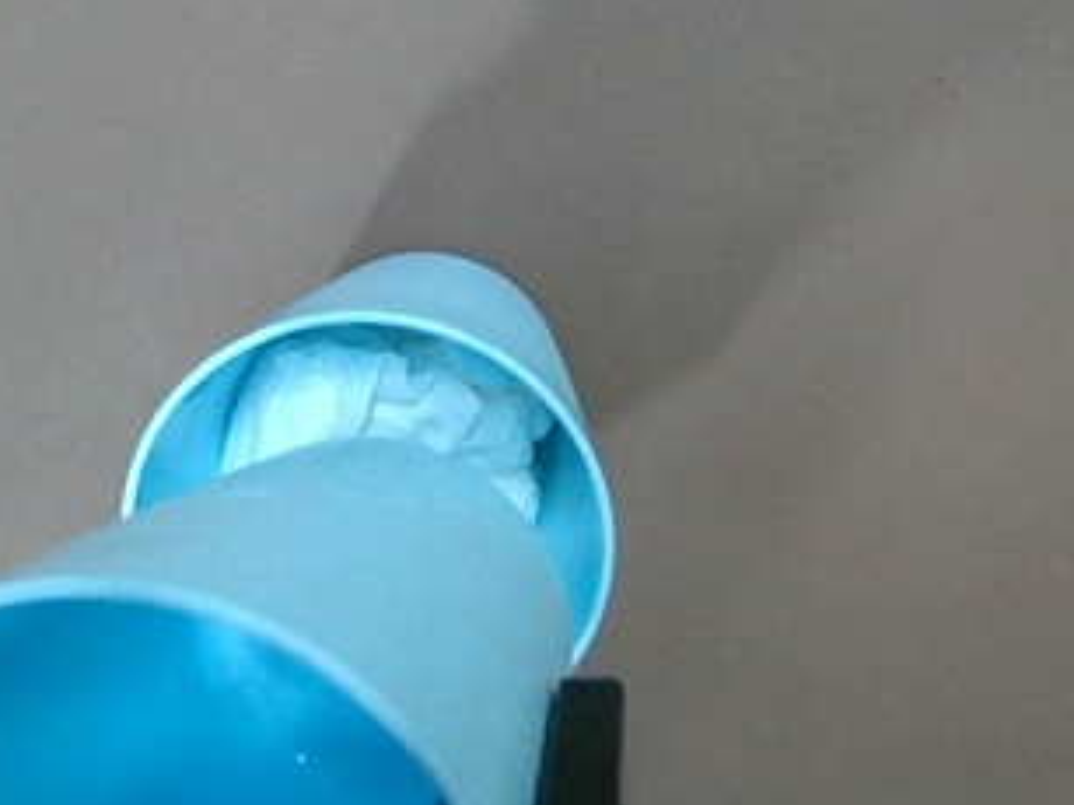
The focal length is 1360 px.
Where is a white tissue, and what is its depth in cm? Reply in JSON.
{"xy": [330, 386], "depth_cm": 20.0}
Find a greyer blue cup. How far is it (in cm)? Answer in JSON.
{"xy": [316, 645], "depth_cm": 11.6}
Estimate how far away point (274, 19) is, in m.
0.27
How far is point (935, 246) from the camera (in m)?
0.28
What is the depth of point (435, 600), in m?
0.14
